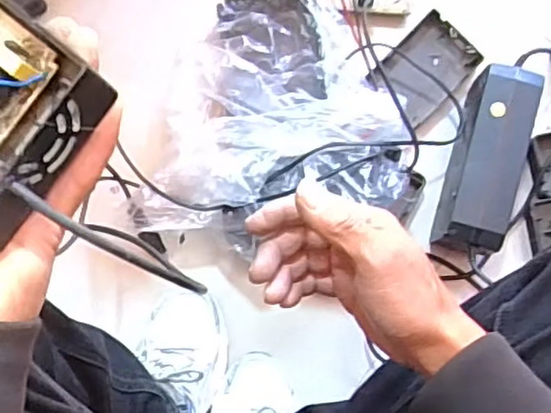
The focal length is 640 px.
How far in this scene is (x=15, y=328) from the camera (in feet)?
0.93

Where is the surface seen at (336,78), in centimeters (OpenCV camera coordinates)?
(7.5, -15.3, 78.7)

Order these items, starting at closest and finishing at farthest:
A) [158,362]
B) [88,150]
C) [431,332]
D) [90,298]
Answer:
[88,150]
[431,332]
[158,362]
[90,298]

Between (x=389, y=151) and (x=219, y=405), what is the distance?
1.185 ft

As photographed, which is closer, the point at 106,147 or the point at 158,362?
the point at 106,147

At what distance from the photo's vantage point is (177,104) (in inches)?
31.31

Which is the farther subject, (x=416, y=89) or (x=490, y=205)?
(x=416, y=89)

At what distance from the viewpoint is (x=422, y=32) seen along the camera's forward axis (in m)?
0.84

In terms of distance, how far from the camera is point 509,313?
0.43 m

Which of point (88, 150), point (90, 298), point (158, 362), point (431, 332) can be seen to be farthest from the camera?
point (90, 298)

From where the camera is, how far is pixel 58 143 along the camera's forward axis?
0.28m

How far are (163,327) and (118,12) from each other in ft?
1.32

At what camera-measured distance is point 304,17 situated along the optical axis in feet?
2.62

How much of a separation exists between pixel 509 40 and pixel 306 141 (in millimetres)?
337

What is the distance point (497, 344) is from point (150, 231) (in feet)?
1.58

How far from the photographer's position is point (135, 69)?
32.34 inches

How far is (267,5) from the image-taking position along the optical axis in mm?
806

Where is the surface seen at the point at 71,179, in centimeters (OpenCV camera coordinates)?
(-9.2, -1.2, 29.5)

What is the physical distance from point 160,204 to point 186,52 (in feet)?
0.58

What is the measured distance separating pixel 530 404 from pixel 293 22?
0.58 metres

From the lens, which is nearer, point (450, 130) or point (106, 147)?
point (106, 147)

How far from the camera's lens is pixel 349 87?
78.6cm

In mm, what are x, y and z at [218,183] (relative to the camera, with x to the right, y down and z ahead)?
(-63, -24, 722)
